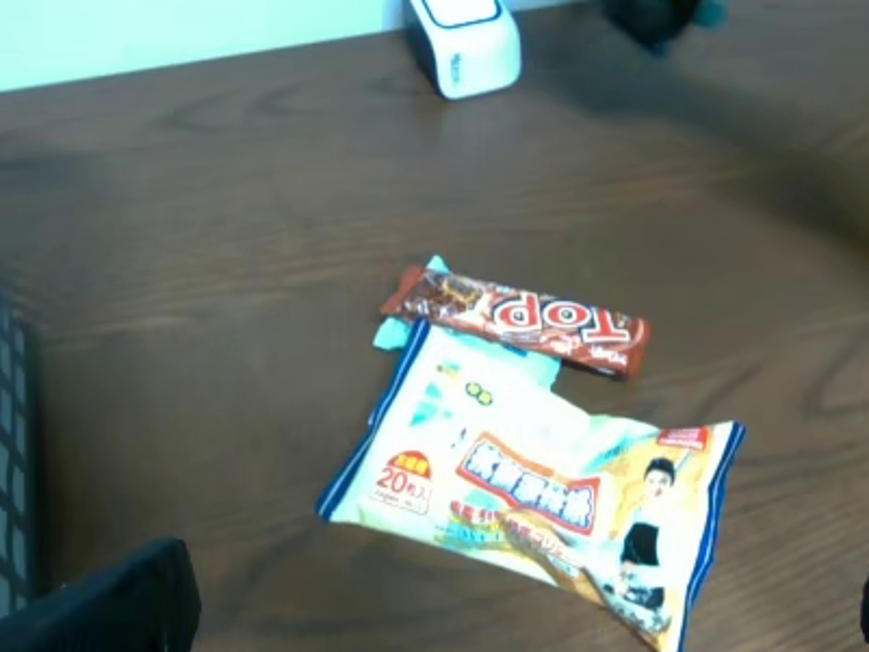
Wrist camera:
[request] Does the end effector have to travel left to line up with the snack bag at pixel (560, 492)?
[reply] No
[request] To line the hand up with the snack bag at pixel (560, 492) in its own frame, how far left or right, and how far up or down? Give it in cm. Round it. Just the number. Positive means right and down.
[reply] (2, 19)
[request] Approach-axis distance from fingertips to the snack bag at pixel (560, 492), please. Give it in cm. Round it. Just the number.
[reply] 25
